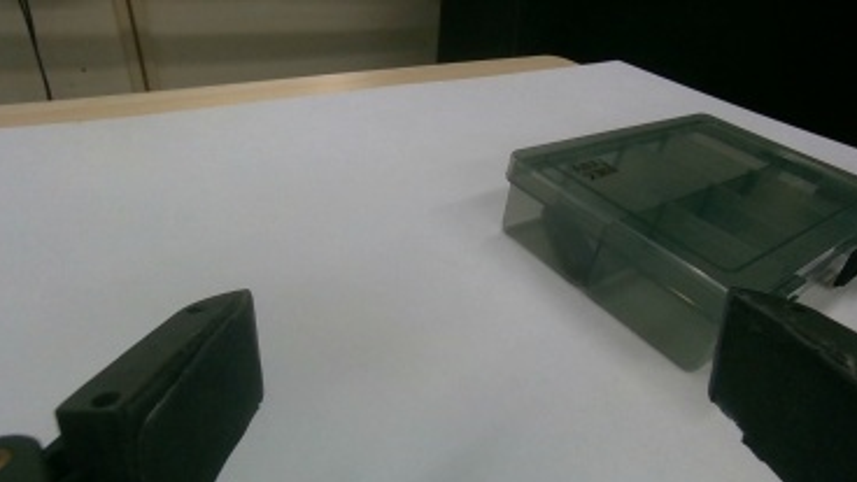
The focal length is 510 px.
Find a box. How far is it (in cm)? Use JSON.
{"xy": [671, 210], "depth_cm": 24.0}
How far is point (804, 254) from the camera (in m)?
0.221
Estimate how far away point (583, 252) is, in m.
0.240
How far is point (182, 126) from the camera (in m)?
0.337
